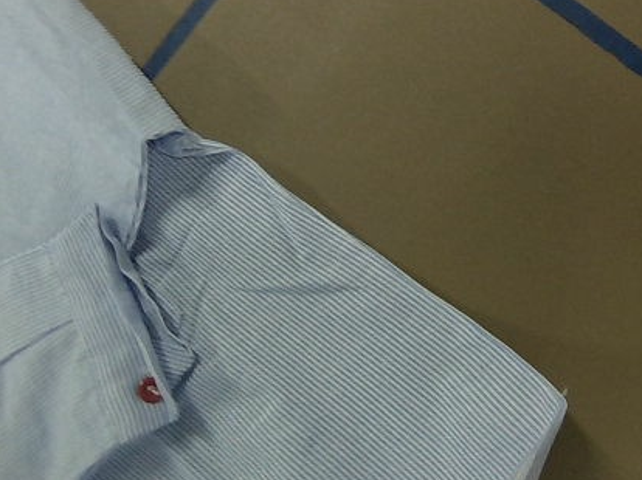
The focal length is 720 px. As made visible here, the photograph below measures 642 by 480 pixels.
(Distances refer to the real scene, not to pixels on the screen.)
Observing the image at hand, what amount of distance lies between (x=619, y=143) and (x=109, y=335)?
0.26 meters

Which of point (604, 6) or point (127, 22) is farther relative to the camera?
point (127, 22)

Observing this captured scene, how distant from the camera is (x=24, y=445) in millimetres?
379

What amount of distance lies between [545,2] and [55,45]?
0.816 ft

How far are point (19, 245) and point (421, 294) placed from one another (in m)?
0.21

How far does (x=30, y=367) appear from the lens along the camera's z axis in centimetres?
38.4

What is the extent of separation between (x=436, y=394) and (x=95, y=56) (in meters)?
0.24

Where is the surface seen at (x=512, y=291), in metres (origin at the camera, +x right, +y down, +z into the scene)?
(0.087, 0.024, 0.323)

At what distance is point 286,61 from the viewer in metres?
0.36

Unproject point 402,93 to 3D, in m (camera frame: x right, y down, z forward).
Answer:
(0.039, -0.070, 0.346)

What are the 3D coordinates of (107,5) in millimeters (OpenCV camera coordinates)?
(-114, -126, 393)

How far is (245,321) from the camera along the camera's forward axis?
0.35 m

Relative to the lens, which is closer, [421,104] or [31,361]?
[421,104]

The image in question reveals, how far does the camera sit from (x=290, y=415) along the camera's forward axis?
338 mm

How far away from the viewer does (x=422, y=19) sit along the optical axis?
0.35m

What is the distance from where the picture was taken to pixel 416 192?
0.34 metres

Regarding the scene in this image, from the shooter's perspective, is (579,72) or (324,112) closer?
(579,72)

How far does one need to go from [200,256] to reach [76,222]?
2.78 inches

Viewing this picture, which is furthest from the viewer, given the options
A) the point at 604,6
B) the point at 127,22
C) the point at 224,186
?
the point at 127,22

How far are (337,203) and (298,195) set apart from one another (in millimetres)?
20

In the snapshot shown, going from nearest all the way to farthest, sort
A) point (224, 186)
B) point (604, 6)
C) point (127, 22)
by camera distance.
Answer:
point (604, 6) → point (224, 186) → point (127, 22)

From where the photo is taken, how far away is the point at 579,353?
312 mm

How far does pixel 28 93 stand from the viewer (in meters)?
0.39
